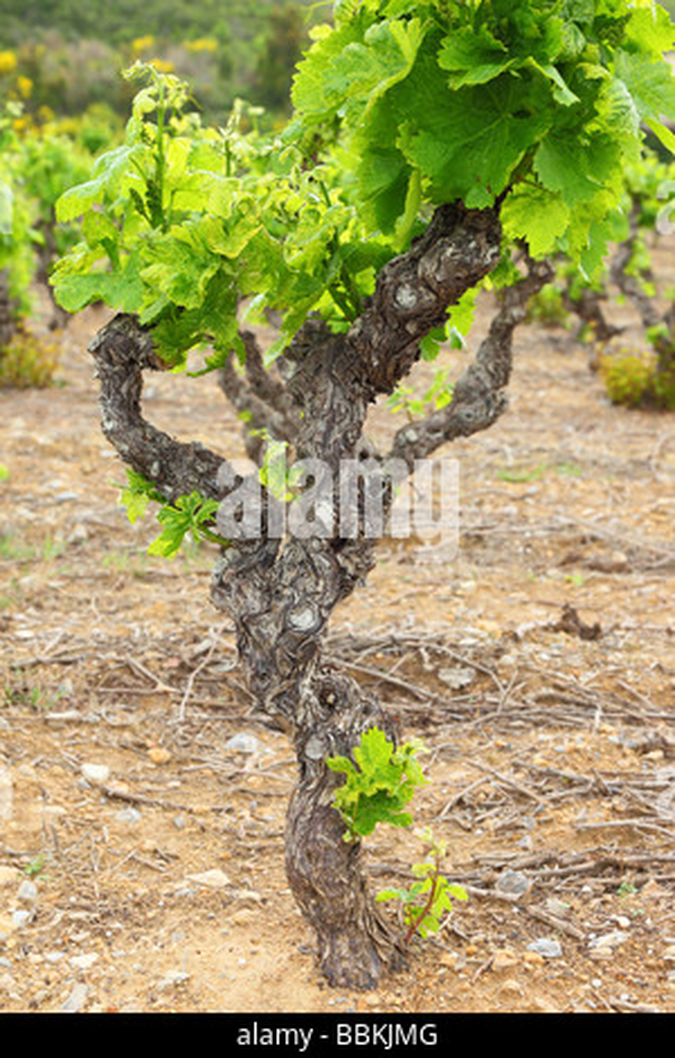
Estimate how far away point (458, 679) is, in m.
4.211
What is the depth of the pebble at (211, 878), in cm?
295.7
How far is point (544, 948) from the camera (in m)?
2.611
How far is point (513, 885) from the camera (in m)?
2.895
